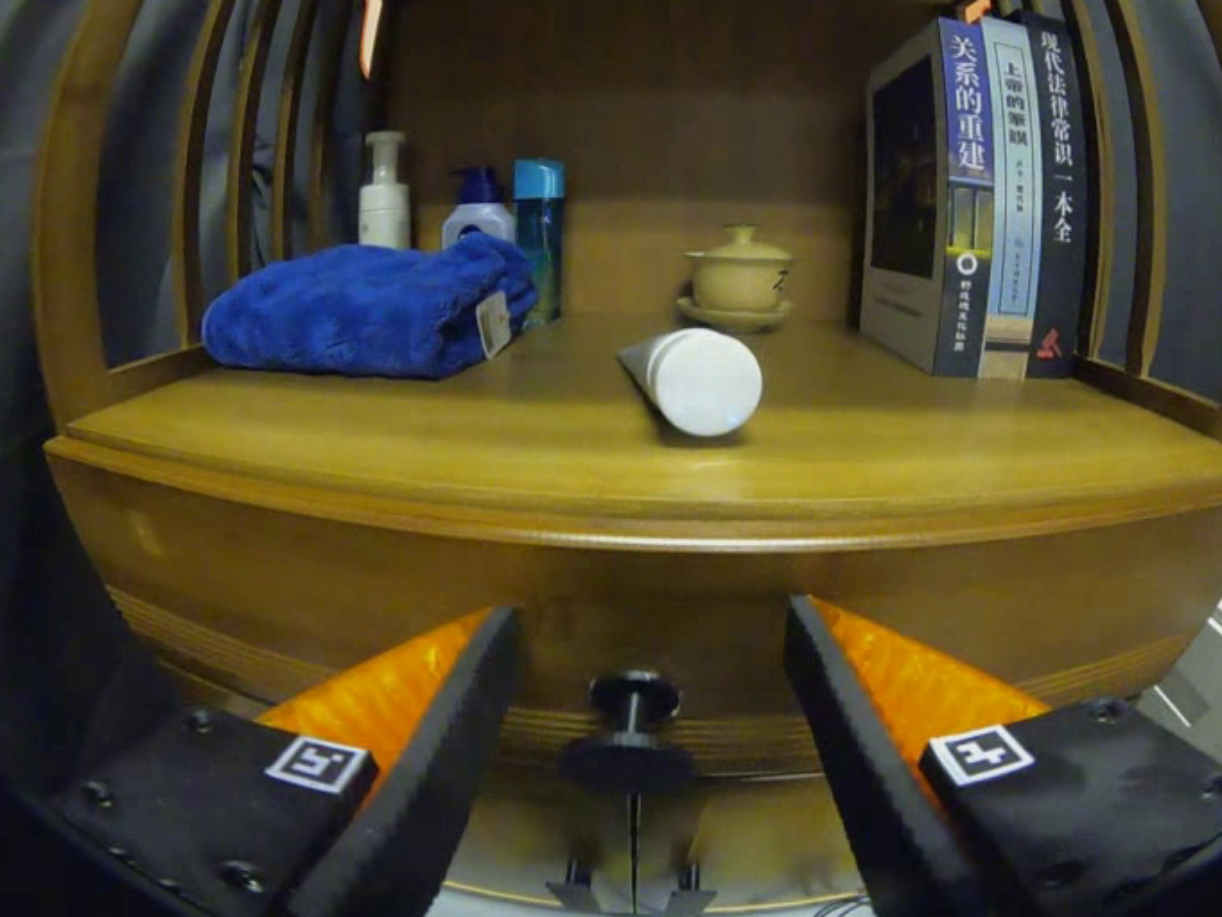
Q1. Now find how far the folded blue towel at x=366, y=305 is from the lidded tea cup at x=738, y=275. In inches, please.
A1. 9.6 inches.

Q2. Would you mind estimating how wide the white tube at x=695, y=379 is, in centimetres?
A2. 4.1 centimetres.

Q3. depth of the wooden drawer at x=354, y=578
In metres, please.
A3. 0.149 metres.

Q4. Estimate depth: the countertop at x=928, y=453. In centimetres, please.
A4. 18.9 centimetres.

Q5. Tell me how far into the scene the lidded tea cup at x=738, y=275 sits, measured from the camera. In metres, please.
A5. 0.396 metres.

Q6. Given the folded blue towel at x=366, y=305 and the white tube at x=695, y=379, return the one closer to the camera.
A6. The white tube.

